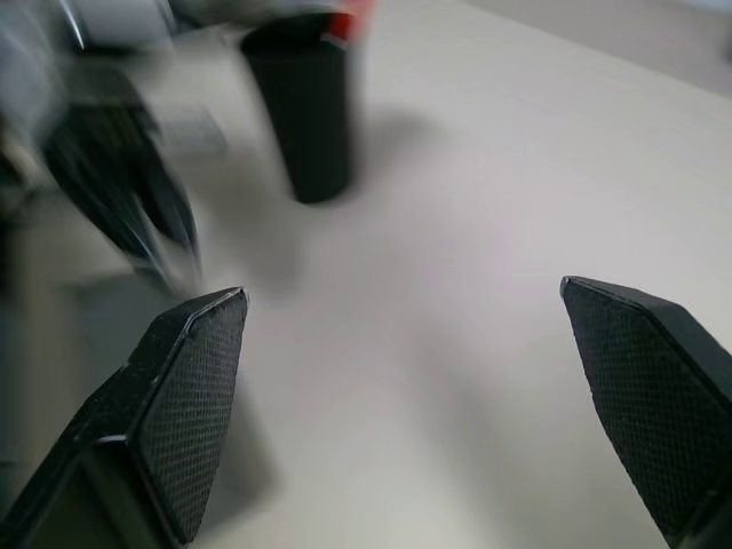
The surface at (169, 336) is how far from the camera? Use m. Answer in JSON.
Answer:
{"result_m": 0.070}
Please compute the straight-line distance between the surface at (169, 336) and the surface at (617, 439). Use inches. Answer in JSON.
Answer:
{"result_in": 3.1}
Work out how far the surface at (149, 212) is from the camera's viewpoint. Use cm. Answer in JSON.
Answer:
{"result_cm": 20.9}
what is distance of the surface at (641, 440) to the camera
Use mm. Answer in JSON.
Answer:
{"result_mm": 73}
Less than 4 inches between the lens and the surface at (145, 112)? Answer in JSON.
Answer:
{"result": false}
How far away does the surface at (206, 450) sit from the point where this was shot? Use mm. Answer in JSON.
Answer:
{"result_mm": 75}
